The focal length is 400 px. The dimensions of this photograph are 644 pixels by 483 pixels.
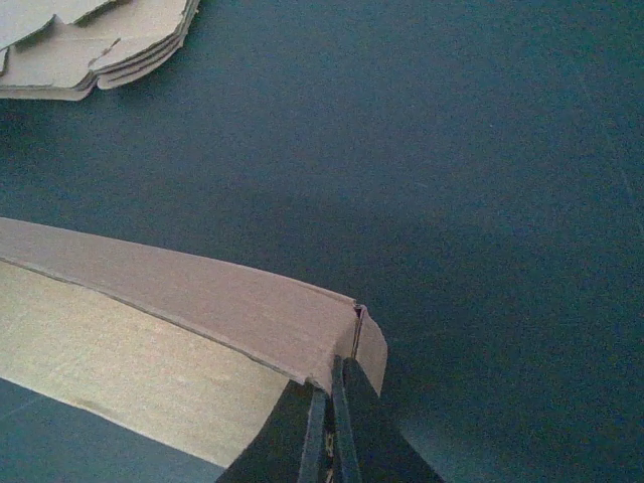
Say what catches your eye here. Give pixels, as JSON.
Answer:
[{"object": "paper box", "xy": [201, 292]}]

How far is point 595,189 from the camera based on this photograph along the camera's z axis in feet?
0.653

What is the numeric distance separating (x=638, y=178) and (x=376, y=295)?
144 mm

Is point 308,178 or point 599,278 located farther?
point 308,178

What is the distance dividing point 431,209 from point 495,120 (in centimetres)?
6.8

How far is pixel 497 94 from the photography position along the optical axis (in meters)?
0.233

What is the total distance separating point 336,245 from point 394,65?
0.426ft

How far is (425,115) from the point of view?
0.784ft

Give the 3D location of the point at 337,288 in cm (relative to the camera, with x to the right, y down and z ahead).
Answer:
(1.1, 2.4, 21.3)

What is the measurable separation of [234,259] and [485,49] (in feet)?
0.668

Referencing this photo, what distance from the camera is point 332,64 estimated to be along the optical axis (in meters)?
0.271

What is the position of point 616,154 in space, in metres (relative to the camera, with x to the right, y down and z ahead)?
(0.156, -0.046, 0.203)

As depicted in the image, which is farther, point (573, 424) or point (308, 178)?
point (308, 178)

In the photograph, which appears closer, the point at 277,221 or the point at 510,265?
the point at 510,265

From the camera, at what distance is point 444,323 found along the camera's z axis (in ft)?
0.634

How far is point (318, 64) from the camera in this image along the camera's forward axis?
0.900ft

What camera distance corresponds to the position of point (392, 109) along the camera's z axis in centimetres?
24.6

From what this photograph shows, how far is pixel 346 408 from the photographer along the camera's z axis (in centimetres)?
6.8
